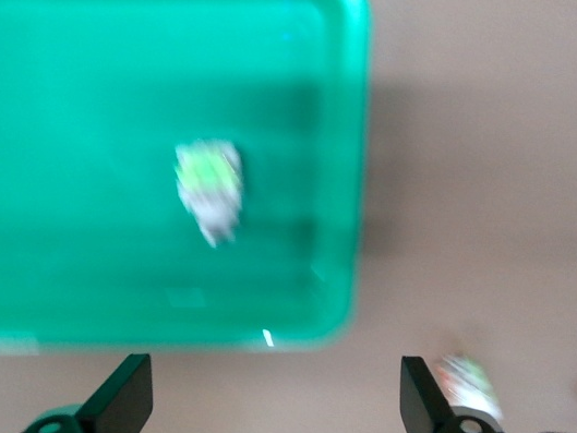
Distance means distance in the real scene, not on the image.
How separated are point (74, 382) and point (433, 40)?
0.413 metres

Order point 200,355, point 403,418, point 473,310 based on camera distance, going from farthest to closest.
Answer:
point 200,355 → point 473,310 → point 403,418

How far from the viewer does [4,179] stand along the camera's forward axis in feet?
1.001

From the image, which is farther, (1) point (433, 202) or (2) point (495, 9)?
(1) point (433, 202)

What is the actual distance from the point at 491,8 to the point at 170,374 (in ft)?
1.258

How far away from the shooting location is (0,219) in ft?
1.050

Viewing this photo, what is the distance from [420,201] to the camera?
12.13 inches

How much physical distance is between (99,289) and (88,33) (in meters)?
0.195

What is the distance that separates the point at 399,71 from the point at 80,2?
199 millimetres

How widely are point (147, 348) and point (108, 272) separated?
8.2 cm

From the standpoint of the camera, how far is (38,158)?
297 mm

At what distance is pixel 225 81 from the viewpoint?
0.888 feet

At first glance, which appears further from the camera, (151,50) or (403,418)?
(151,50)

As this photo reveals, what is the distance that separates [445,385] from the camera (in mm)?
371

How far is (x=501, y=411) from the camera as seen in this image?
0.407 m

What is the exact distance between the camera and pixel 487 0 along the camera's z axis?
0.247 meters

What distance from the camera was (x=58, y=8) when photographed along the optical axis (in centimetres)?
25.2

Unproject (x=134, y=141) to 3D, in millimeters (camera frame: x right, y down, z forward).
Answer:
(-105, -52, 291)

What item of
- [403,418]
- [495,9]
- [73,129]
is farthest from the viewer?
[73,129]

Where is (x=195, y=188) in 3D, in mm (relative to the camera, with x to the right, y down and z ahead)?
(-60, -19, 277)

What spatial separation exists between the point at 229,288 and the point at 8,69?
21.3cm

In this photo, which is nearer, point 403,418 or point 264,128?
point 403,418

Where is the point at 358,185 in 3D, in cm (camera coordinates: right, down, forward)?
(4.6, -2.0, 27.8)
